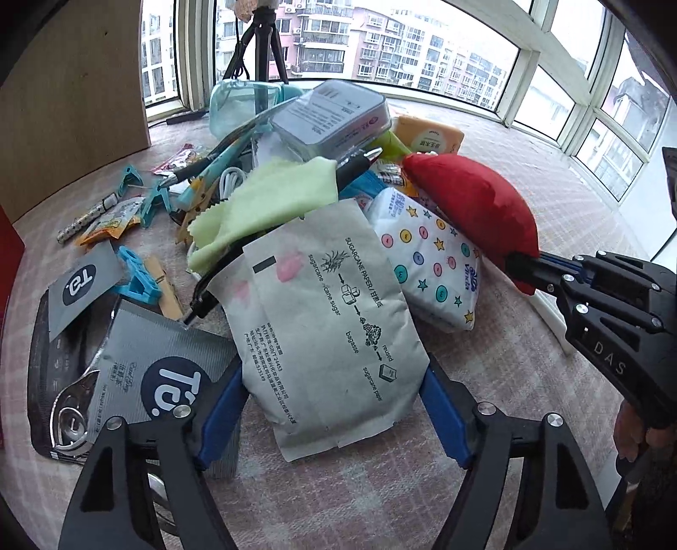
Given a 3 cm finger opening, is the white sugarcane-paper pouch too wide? Yes
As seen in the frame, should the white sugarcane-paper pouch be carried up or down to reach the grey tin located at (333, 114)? Up
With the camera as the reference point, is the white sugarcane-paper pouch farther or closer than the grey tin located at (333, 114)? Closer
